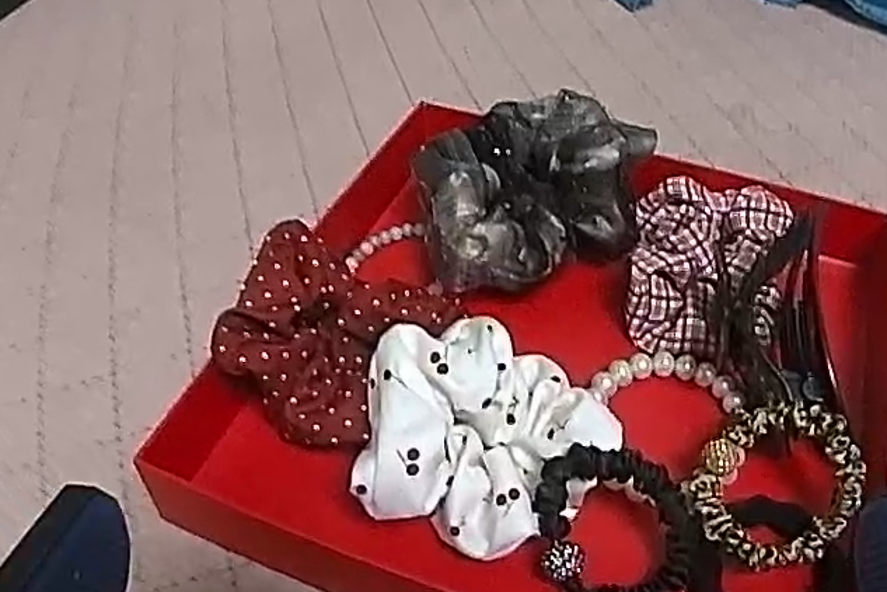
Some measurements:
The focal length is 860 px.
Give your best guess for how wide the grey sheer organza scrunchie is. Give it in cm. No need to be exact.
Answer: Just about 8 centimeters.
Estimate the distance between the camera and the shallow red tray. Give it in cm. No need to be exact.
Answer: 29 centimeters.
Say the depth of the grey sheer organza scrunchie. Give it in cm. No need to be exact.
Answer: That's 36 centimeters.
